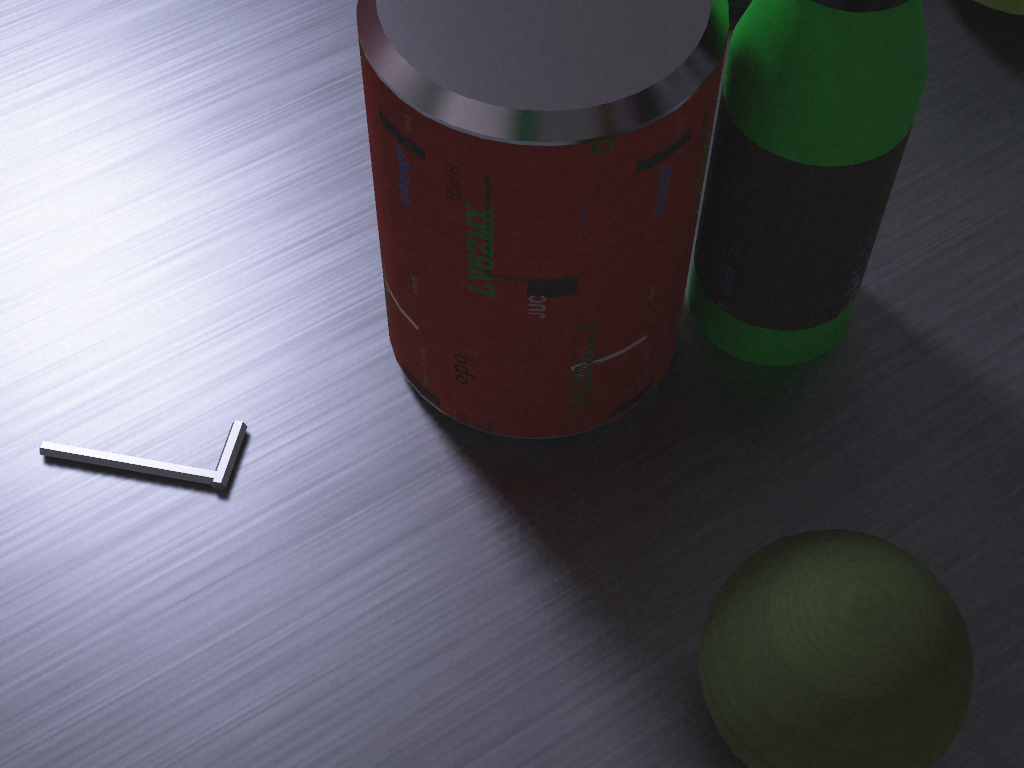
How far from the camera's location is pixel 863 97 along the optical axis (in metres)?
0.299

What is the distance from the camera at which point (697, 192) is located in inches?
12.42

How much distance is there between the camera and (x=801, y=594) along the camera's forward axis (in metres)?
0.279

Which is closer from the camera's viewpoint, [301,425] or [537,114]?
[537,114]

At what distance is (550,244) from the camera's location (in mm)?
295

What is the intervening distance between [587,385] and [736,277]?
0.046 meters

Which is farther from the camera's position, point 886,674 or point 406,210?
point 406,210

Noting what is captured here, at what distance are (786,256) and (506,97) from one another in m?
0.095

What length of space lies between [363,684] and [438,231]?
0.101 meters

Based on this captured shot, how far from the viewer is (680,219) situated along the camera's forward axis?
31.2 centimetres

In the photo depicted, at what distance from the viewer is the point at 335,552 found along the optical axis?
34.2 centimetres

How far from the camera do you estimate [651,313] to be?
0.331 metres

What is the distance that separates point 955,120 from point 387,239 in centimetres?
18.8

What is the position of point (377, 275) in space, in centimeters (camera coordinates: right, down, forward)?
(-3.6, -2.9, 38.9)

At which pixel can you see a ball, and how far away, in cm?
(836, 656), 27.2 cm

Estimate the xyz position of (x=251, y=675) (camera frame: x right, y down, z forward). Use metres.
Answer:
(-0.057, 0.064, 0.324)

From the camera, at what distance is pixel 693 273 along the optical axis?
375mm

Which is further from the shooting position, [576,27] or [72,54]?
[72,54]
